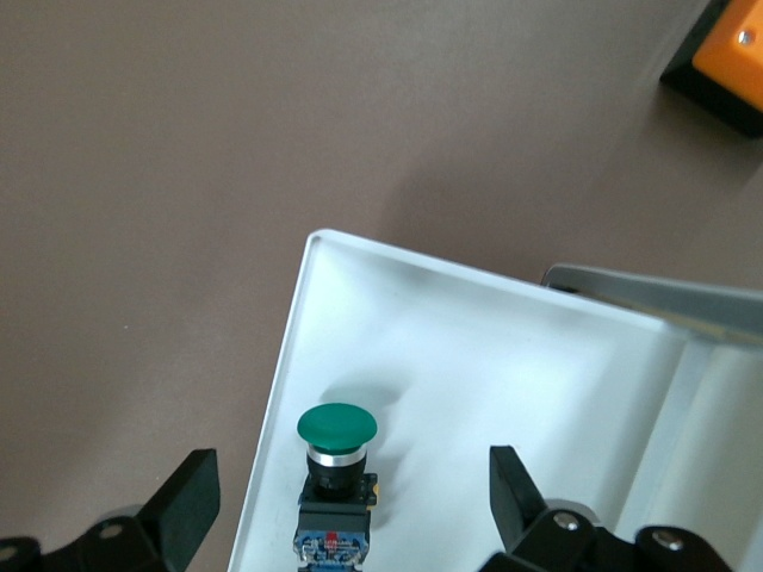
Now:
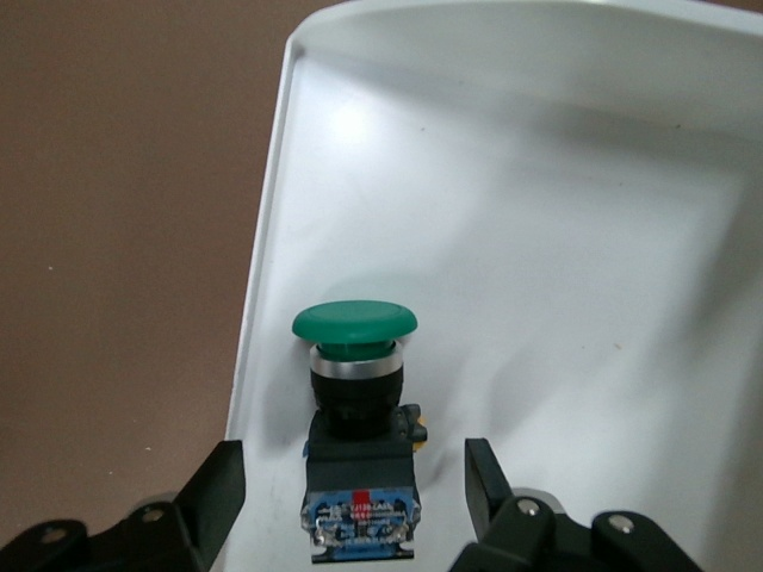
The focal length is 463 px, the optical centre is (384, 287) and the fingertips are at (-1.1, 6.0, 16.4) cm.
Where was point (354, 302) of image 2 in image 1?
[340, 407]
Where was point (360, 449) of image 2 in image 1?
[333, 507]
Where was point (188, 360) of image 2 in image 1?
[223, 403]
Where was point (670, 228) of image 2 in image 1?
[561, 371]
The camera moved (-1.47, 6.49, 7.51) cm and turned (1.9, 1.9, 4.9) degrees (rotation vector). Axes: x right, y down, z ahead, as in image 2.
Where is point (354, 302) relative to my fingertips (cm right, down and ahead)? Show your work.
In image 1: (340, 407)
Lens distortion: small
With the camera's turn undone = (340, 407) rotated by (-1.9, -1.9, -4.9) degrees = (335, 428)
Disparity in y = 428 − 302 = 126 px
Pixels from centre = 428 − 287 = 141 px
Depth = (focal length × move down − pixels from centre × move ahead) ÷ disparity = (463 × 6.49 − 141 × 7.51) ÷ 126 = (3004.87 − 1058.91) ÷ 126 = 1945.96 ÷ 126 = 15.4 cm
Right of the camera = (x − centre x) × depth ÷ focal length = (354 − 384) × 15.4 ÷ 463 = -1.0 cm
Down from the camera = (y − centre y) × depth ÷ focal length = (302 − 287) × 15.4 ÷ 463 = 0.5 cm
Offset = (right, down, depth) − fingertips = (-1.0, 0.5, 15.4) − (-1.1, 6.0, 16.4) = (0.1, -5.5, -1.0) cm
Between the fingers? no
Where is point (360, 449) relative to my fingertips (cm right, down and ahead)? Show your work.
In image 1: (333, 507)
Lens distortion: small
With the camera's turn undone = (333, 507) rotated by (-1.9, -1.9, -4.9) degrees = (336, 531)
Disparity in y = 531 − 449 = 82 px
Pixels from centre = 531 − 287 = 244 px
Depth = (focal length × move down − pixels from centre × move ahead) ÷ disparity = (463 × 6.49 − 244 × 7.51) ÷ 82 = (3004.87 − 1832.44) ÷ 82 = 1172.43 ÷ 82 = 14.3 cm
Right of the camera = (x − centre x) × depth ÷ focal length = (360 − 384) × 14.3 ÷ 463 = -0.7 cm
Down from the camera = (y − centre y) × depth ÷ focal length = (449 − 287) × 14.3 ÷ 463 = 5.0 cm
Offset = (right, down, depth) − fingertips = (-0.7, 5.0, 14.3) − (-1.1, 6.0, 16.4) = (0.4, -1.0, -2.1) cm
Between the fingers? maybe
